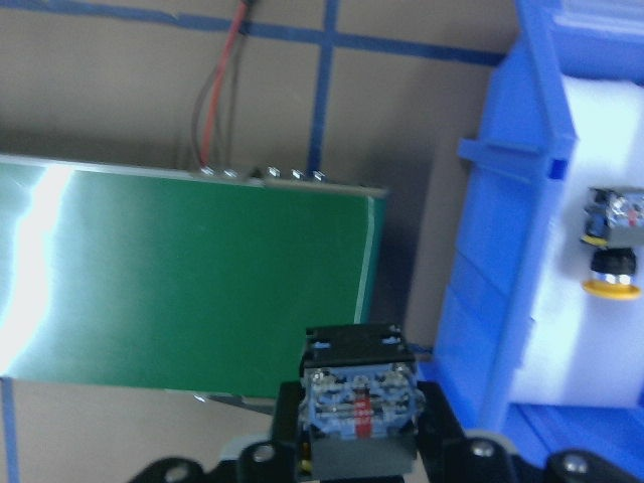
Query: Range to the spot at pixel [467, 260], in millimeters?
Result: approximately 340mm
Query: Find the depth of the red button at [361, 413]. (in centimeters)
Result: approximately 13.8cm
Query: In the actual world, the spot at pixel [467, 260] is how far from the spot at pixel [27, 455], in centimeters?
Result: approximately 41.8cm
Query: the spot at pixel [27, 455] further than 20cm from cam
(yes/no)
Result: yes
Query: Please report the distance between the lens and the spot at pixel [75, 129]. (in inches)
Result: approximately 13.5in
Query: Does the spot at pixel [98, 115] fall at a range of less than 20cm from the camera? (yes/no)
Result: no
